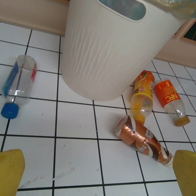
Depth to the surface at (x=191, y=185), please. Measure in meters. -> approximately 0.078 meters
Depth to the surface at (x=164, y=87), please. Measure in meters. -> approximately 0.526 meters
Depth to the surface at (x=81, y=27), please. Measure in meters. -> approximately 0.312 meters
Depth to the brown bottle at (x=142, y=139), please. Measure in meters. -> approximately 0.366 meters
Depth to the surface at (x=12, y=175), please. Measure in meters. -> approximately 0.082 meters
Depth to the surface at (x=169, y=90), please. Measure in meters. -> approximately 0.517 meters
